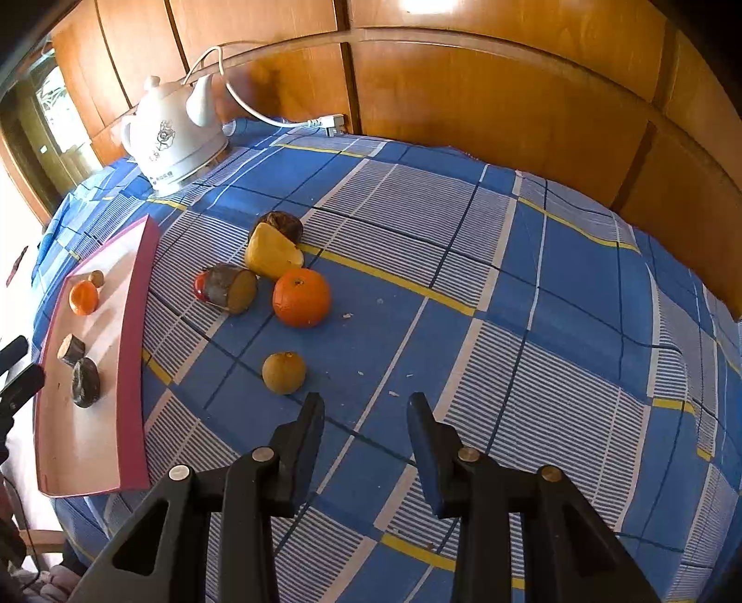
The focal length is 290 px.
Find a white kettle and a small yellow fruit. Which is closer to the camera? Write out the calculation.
White kettle: pixel (176, 139), depth ≈ 26.6 cm
Small yellow fruit: pixel (284, 369), depth ≈ 15.9 cm
Depths: 15.9 < 26.6
Closer: small yellow fruit
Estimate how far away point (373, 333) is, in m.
0.19
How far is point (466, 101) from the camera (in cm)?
24.9
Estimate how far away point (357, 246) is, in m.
0.23
